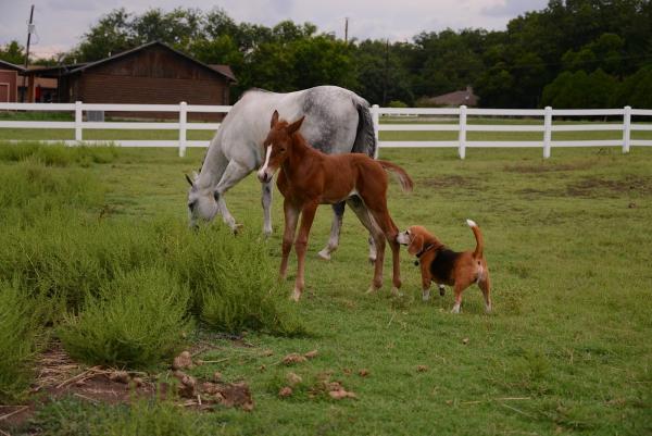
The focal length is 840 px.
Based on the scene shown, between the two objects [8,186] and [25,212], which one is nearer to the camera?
[25,212]

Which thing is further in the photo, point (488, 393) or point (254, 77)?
point (254, 77)

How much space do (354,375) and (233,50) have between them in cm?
6798

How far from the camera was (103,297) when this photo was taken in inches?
215

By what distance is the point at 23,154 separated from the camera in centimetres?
1634

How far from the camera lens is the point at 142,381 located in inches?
179

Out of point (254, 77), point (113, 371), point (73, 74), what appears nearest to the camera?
point (113, 371)

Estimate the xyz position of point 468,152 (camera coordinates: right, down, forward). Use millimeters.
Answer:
(3878, -1769, 22922)

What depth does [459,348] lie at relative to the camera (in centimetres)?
555

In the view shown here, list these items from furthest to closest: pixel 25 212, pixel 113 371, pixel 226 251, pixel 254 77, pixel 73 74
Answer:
pixel 254 77, pixel 73 74, pixel 25 212, pixel 226 251, pixel 113 371

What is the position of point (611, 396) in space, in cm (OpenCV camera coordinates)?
(160, 100, 473)

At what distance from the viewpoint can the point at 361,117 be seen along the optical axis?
9.28m

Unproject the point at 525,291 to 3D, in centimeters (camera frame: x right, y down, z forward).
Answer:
(172, 64, 730)

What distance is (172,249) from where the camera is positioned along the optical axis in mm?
6383

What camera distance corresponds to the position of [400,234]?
7059mm

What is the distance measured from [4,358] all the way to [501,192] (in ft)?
36.7

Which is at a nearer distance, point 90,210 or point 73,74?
point 90,210

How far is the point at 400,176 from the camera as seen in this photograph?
25.0 feet

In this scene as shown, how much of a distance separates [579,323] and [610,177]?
10239 mm

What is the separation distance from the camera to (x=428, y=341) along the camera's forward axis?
5676 millimetres

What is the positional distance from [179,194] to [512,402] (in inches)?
385

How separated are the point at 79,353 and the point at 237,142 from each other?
215 inches

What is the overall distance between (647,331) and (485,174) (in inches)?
425
